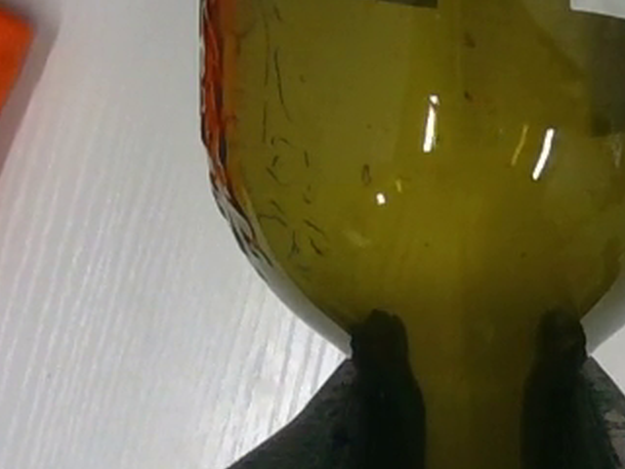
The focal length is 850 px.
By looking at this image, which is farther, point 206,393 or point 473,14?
point 206,393

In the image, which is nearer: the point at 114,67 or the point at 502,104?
the point at 502,104

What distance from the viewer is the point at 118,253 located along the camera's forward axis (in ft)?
0.858

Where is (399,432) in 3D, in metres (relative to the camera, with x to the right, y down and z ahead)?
(0.012, 0.026, 0.112)

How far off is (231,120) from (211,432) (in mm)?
155

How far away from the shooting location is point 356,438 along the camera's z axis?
0.106 m

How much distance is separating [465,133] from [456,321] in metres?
0.024

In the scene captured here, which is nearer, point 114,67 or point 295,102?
point 295,102

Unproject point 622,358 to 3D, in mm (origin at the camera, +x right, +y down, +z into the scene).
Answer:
(88, 35, 228)

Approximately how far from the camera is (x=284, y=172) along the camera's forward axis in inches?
4.52

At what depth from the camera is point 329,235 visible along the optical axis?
0.112m

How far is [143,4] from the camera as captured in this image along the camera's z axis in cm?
26.0

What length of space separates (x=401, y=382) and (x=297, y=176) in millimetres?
30

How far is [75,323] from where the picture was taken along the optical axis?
0.867ft

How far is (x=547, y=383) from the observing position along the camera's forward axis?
11.0cm

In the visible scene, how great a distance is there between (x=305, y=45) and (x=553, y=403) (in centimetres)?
5.8

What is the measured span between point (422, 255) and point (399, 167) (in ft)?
0.037

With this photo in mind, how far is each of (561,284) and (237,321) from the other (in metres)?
0.158

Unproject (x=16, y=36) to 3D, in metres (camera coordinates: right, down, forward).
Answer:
(-0.078, -0.053, 0.251)

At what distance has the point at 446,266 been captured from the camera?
0.347ft

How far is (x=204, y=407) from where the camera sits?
0.256m
